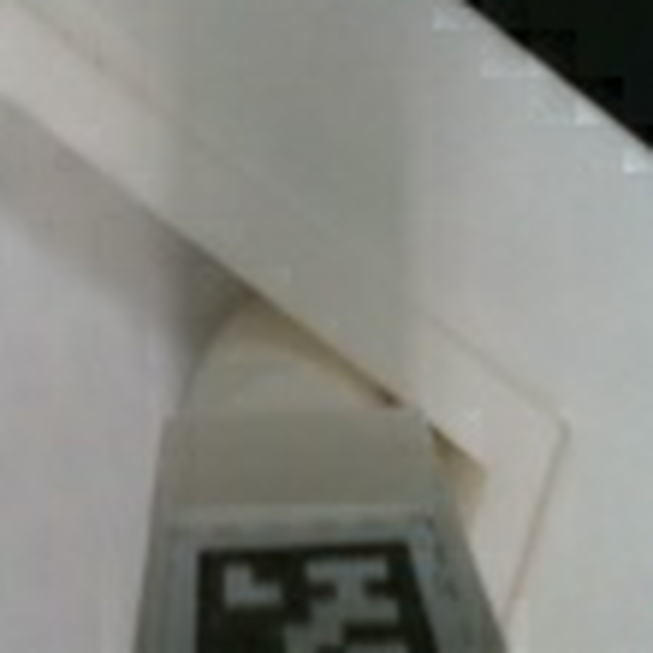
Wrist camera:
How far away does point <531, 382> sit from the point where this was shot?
approx. 0.117m

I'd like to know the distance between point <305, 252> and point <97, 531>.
approx. 0.050m

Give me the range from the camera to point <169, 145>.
approx. 0.111m

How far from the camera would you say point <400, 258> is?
approx. 0.114m

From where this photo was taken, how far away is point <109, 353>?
approx. 0.140m

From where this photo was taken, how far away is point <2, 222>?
approx. 0.137m

